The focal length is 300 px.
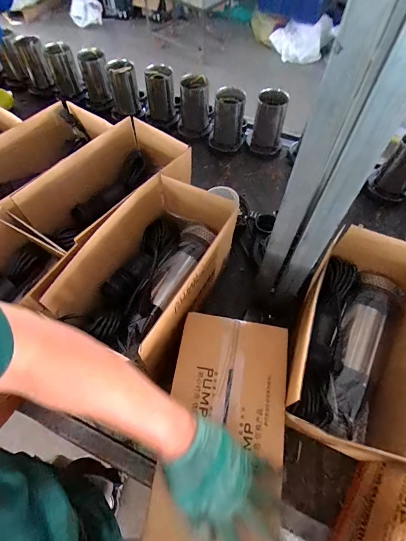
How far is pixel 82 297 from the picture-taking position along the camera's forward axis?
56.1 centimetres

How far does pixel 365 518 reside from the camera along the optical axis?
1.398 ft

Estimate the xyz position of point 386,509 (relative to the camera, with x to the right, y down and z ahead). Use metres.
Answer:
(0.242, 0.317, 0.392)

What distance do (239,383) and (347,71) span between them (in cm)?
43.3

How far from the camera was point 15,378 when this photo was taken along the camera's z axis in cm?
30.9

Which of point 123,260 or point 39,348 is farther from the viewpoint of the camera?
point 123,260

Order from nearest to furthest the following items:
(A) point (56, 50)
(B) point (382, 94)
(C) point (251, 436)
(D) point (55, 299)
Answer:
(B) point (382, 94)
(C) point (251, 436)
(D) point (55, 299)
(A) point (56, 50)

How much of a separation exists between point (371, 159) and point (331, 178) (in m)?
0.048

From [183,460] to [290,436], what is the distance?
27.5cm

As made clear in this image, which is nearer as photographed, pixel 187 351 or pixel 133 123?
pixel 187 351

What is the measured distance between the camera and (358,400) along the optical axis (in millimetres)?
508

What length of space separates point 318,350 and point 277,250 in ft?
0.657

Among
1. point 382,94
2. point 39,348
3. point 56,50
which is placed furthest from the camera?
point 56,50

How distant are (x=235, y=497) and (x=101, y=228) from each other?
1.525ft

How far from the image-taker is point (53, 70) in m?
1.075

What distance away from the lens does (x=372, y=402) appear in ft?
1.812

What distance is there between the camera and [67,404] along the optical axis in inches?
13.50

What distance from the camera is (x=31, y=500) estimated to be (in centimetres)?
30.1

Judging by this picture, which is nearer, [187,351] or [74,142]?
[187,351]

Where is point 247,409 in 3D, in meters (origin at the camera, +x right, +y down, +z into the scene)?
(0.070, 0.218, 0.464)

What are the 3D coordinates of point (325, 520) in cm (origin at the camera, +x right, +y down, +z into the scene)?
(20.6, 42.1, 49.8)

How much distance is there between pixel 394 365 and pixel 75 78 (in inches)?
53.53

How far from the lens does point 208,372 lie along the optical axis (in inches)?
19.39
